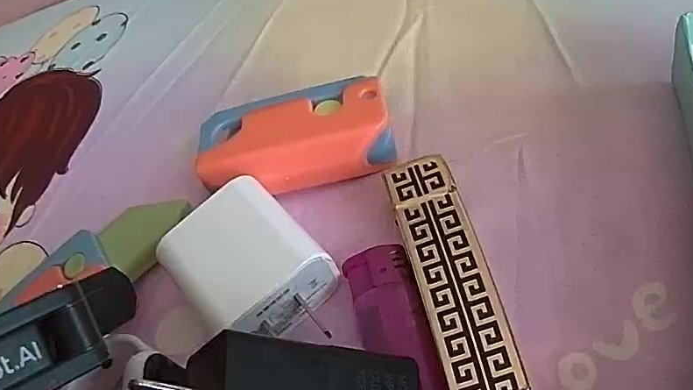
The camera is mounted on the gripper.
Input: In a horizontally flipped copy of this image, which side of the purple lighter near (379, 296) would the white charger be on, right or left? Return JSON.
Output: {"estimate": "right"}
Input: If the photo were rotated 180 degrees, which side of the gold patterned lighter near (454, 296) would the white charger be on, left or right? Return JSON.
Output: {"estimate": "right"}
